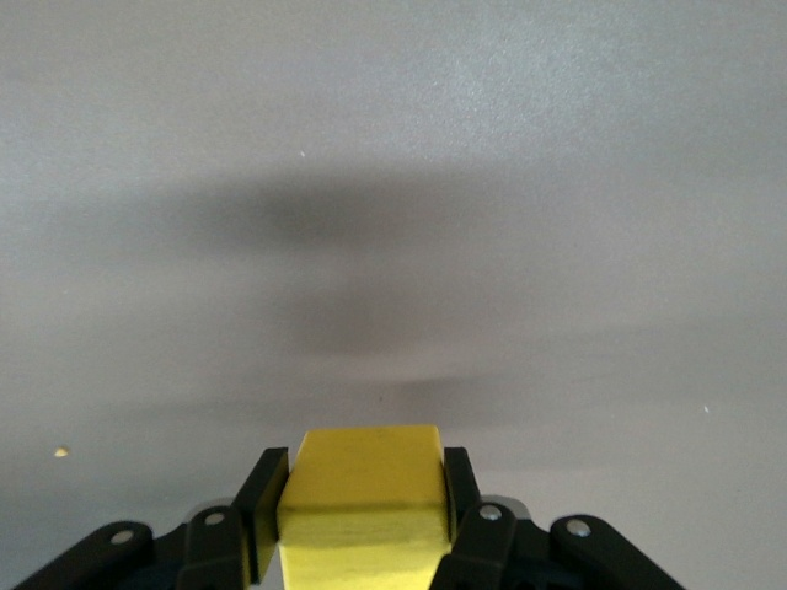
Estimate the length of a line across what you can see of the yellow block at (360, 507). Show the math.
True size ≈ 4.6 cm
Edge pixels: (277, 507), (448, 507)
Size in the image = 448 - 277 = 171 px
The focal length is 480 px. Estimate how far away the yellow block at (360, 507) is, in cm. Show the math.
Depth = focal length × true size / size in the image = 480 × 4.6 / 171 = 12.9 cm
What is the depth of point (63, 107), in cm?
19.0
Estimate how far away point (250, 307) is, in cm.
21.2
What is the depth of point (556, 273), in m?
0.201
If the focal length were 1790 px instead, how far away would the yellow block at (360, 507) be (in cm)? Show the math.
Depth = focal length × true size / size in the image = 1790 × 4.6 / 171 = 48.2 cm
